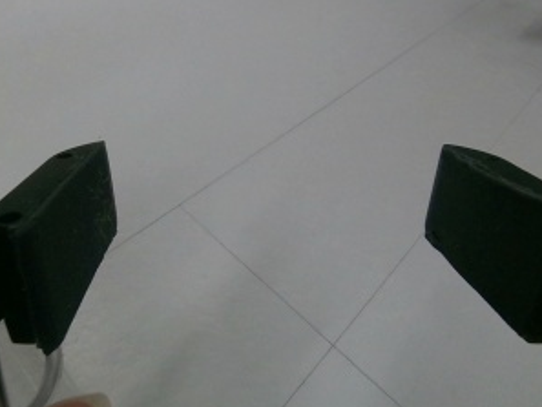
[request] What depth would a depth sensor at the camera report for point [323, 68]? A rough figure will do. Tell me briefly.
[reply] The photo places point [323, 68] at a depth of 28 centimeters.
[request] What's the distance to point [66, 106] from the camera position? A rough figure will do. Tell me briefly.
[reply] Point [66, 106] lies at roughly 21 centimeters from the camera.
[request] What's the z-distance of point [148, 104] from the camera? A rough figure will do. Tell me briefly.
[reply] The distance from the camera to point [148, 104] is 22 centimeters.
[request] i need the depth for point [19, 134]
A rough figure will do. Tell me briefly.
[reply] The camera is separated from point [19, 134] by 19 centimeters.
[request] Give me the depth of point [252, 108]. A rough figure will do. Answer in a sentence.
[reply] Relative to the camera, point [252, 108] sits at a depth of 24 centimeters.
[request] Tell me how far it is between point [66, 106] and point [35, 203]. A rough figure will do. Tell me briefly.
[reply] The estimated distance from point [35, 203] to point [66, 106] is 17 centimeters.
[request] How far from the camera would you say point [504, 351] is? A rough figure will do. Tell me briefly.
[reply] The distance from the camera to point [504, 351] is 17 centimeters.
[request] How far is point [252, 108] from point [323, 68]? A rough figure will do. Tell me briefly.
[reply] Going straight from point [252, 108] to point [323, 68] covers 7 centimeters.
